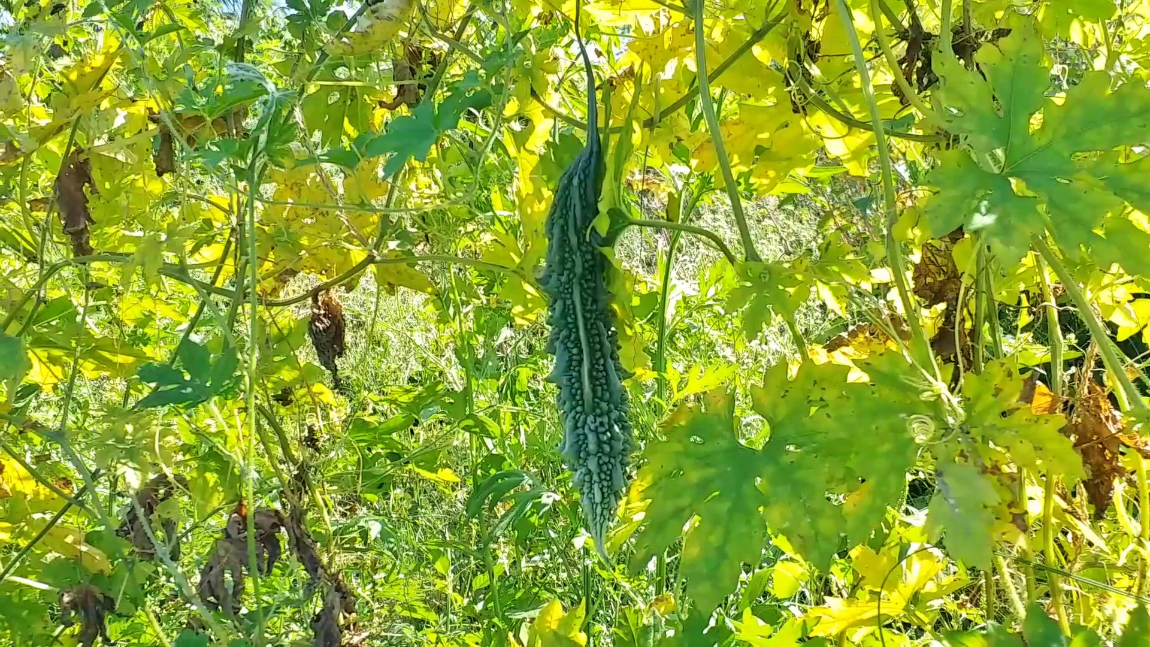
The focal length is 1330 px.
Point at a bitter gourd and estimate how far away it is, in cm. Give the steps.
Pixel: (584, 332)
Opposite edges: (575, 18), (603, 553)
Size in the image = √((603 − 575)² + (553 − 18)²) = 536 px
Real size ≈ 28.0 cm
Distance = focal length × real size ÷ size in the image = 1330 × 28.0 ÷ 536 = 69.5 cm
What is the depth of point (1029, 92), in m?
0.628
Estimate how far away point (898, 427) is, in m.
0.648
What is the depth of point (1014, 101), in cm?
62.9
